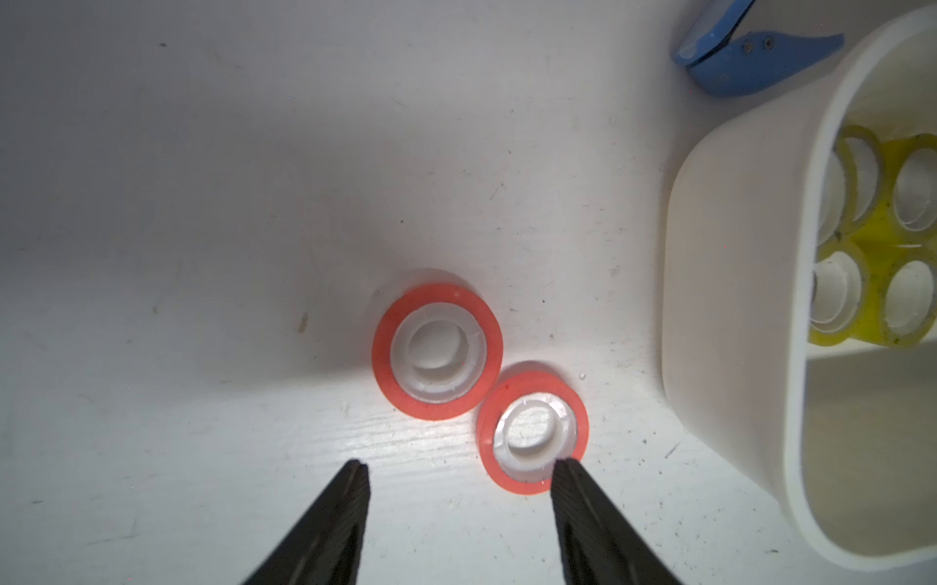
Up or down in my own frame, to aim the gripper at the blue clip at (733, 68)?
up
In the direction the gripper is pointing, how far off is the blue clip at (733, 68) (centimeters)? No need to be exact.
about 10 cm
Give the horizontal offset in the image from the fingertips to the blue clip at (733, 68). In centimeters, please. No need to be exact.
right: 11 cm
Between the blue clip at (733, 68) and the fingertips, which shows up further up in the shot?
the blue clip at (733, 68)
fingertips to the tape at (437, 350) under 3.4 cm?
no
